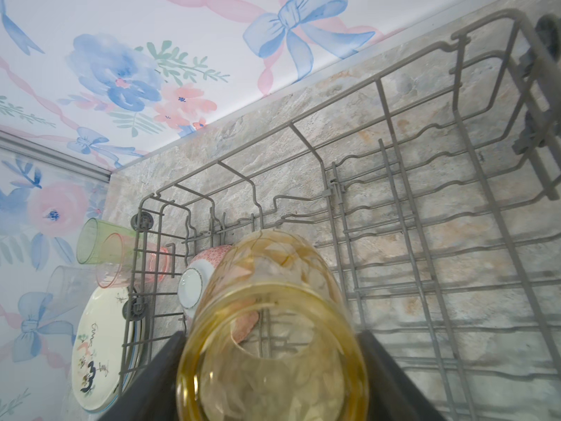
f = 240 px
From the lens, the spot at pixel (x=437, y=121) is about 25.5 cm away.
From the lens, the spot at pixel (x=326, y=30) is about 32.2 cm away.
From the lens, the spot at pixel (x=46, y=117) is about 48.1 cm away.
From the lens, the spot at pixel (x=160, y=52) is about 35.2 cm away.
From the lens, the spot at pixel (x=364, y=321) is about 24.2 cm away.
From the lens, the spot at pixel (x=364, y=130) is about 29.5 cm away.
